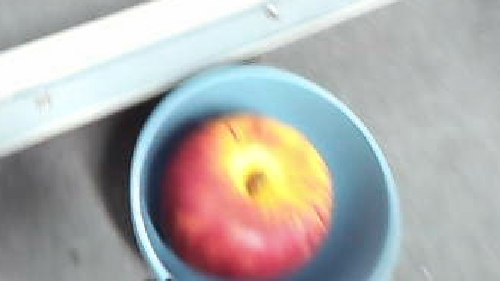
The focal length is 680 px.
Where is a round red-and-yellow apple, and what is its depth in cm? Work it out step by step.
Pixel: (248, 192)
Edge pixels: (162, 198), (333, 198)
Apparent span = 333 − 162 = 171 px
Physical span ≈ 7.1 cm
Depth = focal length × physical span ÷ apparent span = 680 × 7.1 ÷ 171 = 28.2 cm
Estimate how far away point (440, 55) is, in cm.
40.3
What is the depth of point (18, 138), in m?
0.283
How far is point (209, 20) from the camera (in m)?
0.323
